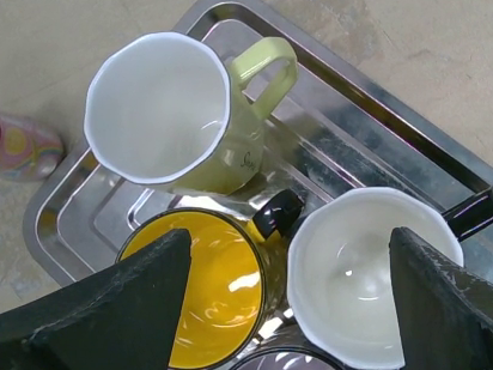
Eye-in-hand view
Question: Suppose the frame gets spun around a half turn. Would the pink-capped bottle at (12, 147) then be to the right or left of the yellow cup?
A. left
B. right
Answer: B

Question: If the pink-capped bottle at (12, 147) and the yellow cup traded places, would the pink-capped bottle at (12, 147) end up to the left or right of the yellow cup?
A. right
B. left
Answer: A

